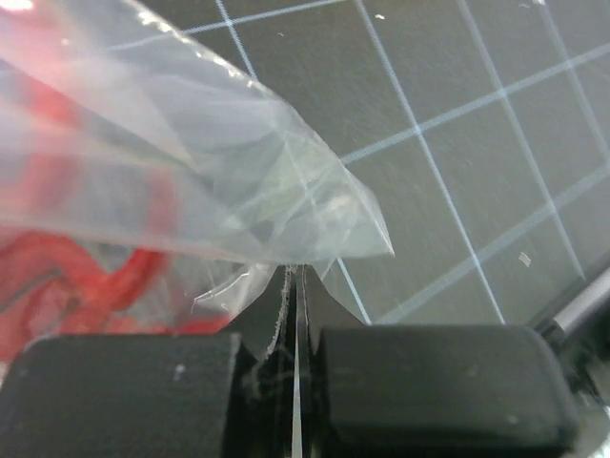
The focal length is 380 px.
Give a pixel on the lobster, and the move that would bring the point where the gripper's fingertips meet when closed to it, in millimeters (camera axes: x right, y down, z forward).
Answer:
(57, 277), offset (-113, 3, 25)

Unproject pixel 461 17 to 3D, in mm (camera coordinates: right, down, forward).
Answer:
(132, -181, 314)

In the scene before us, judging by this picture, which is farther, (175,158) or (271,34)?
(271,34)

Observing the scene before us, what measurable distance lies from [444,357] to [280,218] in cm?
19.3

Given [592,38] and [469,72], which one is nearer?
[469,72]

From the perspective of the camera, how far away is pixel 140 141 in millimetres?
201

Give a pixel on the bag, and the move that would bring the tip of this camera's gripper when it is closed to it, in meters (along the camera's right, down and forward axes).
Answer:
(191, 162), offset (-0.061, -0.056, 0.060)

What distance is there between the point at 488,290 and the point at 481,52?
0.661 feet

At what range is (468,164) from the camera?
29.3 cm

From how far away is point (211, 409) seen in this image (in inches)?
1.27

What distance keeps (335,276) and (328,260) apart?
12 mm

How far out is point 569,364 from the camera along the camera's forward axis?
11.54 inches

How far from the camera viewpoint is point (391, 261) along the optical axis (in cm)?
25.5

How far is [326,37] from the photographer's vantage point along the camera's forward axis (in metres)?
0.260

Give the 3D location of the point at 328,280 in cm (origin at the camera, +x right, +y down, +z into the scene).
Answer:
(1.4, 3.1, 23.5)

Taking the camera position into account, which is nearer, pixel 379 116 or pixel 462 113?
pixel 379 116

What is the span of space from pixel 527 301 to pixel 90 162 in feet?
1.054

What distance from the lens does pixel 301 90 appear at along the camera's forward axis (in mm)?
247

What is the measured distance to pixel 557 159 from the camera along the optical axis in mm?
335
